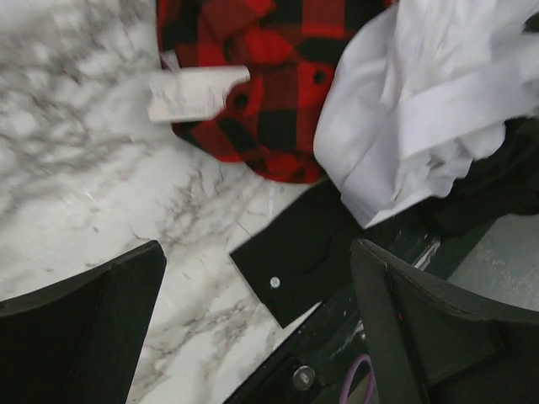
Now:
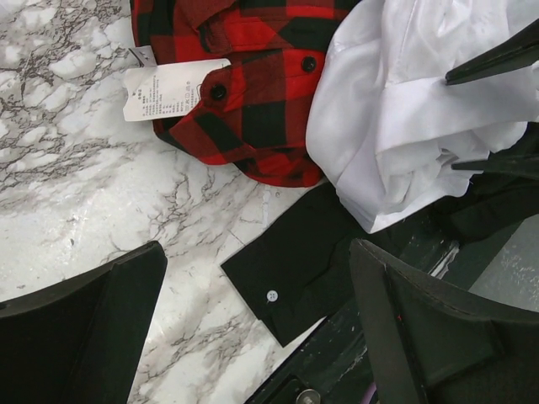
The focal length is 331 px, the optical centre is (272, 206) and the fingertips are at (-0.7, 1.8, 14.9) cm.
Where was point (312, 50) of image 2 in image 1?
[323, 65]
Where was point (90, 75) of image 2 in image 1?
[113, 74]
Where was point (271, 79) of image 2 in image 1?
[286, 89]
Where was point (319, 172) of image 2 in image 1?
[320, 171]
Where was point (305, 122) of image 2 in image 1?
[314, 128]
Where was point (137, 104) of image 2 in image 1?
[161, 105]
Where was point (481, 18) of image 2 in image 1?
[471, 44]
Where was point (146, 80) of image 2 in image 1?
[170, 83]
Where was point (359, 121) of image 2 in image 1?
[365, 129]
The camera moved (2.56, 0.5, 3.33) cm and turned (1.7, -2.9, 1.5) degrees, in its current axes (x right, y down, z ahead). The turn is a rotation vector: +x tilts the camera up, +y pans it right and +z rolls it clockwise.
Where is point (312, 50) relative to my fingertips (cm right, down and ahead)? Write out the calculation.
Match in image 1: (323, 65)
Lens distortion: small
Corrected for the turn = (323, 65) rotated by (-1.7, 2.9, -1.5) degrees = (336, 74)
Parallax in x = 336 - 312 = 24 px
Pixels from centre = 336 - 272 = 64 px
Depth = (focal length · move right - pixels from centre · move ahead) / parallax = (331 · 2.56 - 64 · 3.33) / 24 = (847.36 - 213.12) / 24 = 634.24 / 24 = 26.4 cm
Right of the camera = (x - centre x) · depth / focal length = (312 - 272) · 26.4 / 331 = 3.2 cm
Down from the camera = (y - centre y) · depth / focal length = (50 - 206) · 26.4 / 331 = -12.4 cm
From the fingertips = (right, down, depth) - fingertips = (3.2, -12.4, 26.4) - (-0.7, 1.8, 14.9) = (3.9, -14.2, 11.5) cm
Between the fingers? no
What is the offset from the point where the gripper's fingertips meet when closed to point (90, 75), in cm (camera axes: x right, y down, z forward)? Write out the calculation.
Match in image 1: (113, 74)
Lens distortion: small
Corrected for the turn = (113, 74) rotated by (-1.7, 2.9, -1.5) degrees = (132, 92)
Parallax in x = 132 - 90 = 42 px
Pixels from centre = 132 - 272 = -140 px
Depth = (focal length · move right - pixels from centre · move ahead) / parallax = (331 · 2.56 - (-140) · 3.33) / 42 = (847.36 - (-466.2)) / 42 = 1313.56 / 42 = 31.3 cm
Right of the camera ≈ -17.5 cm
Down from the camera ≈ -12.5 cm
From the fingertips = (right, down, depth) - fingertips = (-17.5, -12.5, 31.3) - (-0.7, 1.8, 14.9) = (-16.8, -14.3, 16.4) cm
Between the fingers? no
